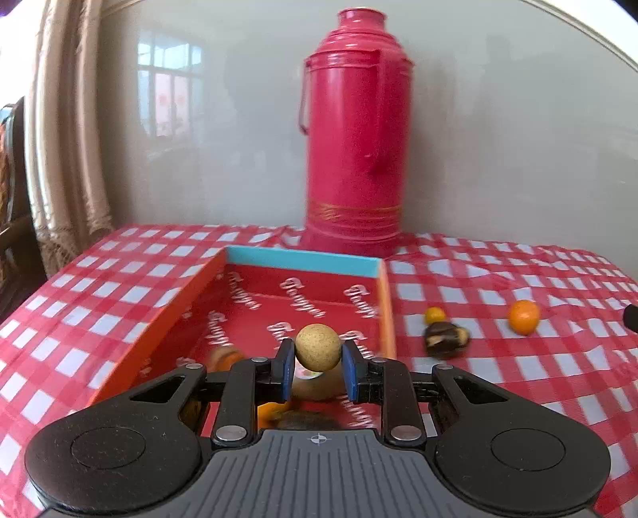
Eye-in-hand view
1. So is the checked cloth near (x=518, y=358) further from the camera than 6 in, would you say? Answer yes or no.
Yes
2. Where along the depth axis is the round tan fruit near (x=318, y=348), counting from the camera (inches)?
Somewhere near 5.1 in.
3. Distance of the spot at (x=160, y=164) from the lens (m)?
0.519 m from the camera.
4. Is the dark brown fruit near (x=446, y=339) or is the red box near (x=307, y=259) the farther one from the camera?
The red box is farther.
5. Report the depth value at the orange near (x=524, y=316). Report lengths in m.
Roughly 0.260 m from the viewpoint.
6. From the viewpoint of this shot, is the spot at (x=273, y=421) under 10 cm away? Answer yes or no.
No
